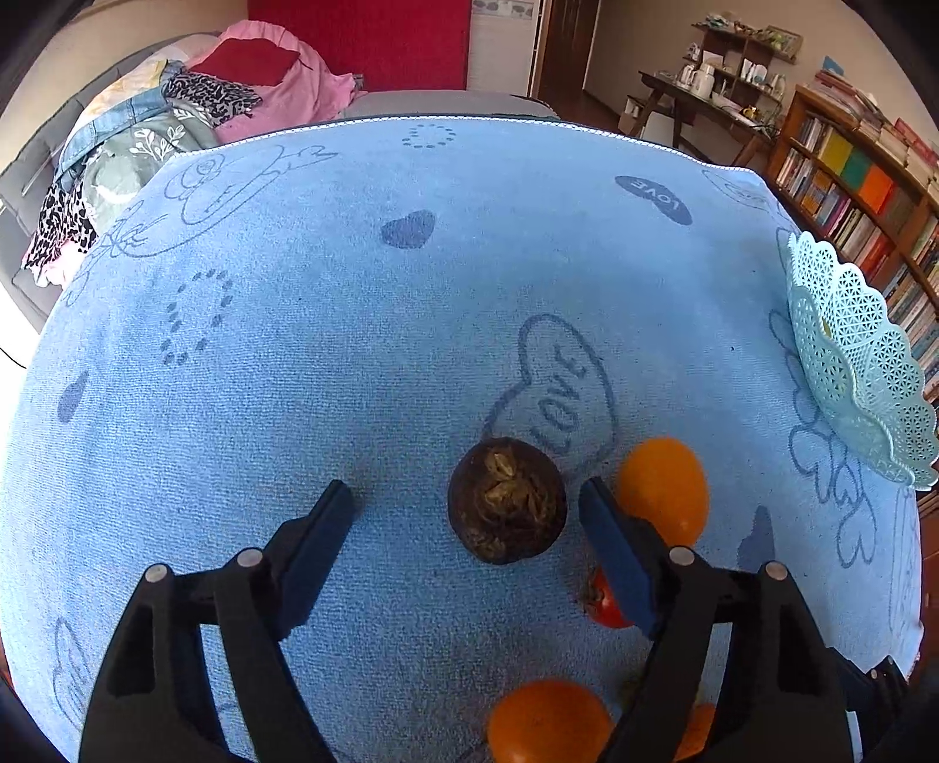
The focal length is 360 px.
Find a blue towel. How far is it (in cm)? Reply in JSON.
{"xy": [350, 300], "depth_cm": 16.2}
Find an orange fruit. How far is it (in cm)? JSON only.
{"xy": [660, 480], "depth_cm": 10.4}
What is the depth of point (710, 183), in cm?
29.1
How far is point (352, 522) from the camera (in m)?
0.113
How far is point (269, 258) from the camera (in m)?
0.172
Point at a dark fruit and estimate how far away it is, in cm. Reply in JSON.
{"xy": [506, 502], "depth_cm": 10.3}
